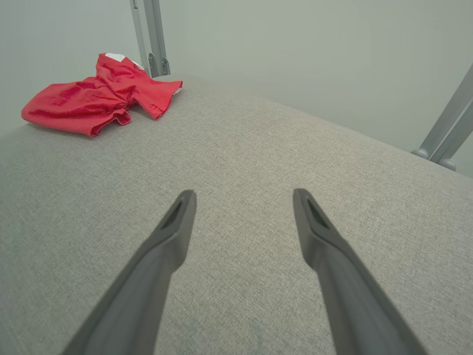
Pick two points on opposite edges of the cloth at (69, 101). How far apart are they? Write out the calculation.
Real size ≈ 22.5 cm
Endpoints: (22, 115), (153, 79)
Apparent size = √((153 − 22)² + (115 − 79)²) = 136 px
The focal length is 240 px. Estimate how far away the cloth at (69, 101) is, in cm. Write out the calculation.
Distance = focal length × real size / apparent size = 240 × 22.5 / 136 = 39.7 cm
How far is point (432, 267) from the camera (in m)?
0.220
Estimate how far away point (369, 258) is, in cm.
22.5
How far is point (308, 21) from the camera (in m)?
0.617
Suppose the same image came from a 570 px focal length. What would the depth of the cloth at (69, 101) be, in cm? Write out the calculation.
Distance = focal length × real size / apparent size = 570 × 22.5 / 136 = 94.3 cm
